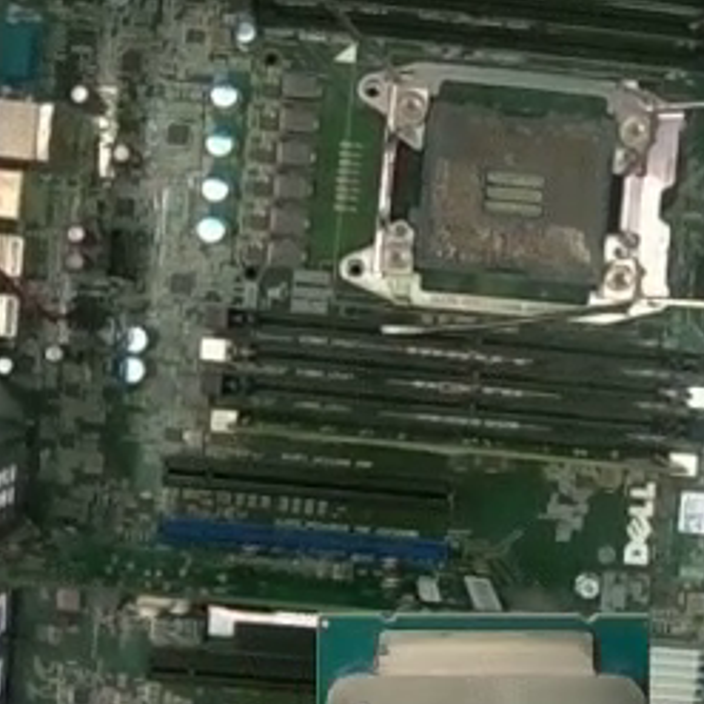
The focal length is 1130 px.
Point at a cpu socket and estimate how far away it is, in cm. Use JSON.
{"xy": [523, 178], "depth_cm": 35.5}
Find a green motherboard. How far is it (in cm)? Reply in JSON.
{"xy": [485, 255], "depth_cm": 35.5}
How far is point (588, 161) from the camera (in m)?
0.355
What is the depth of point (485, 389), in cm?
35.7
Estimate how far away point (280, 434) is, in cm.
35.6
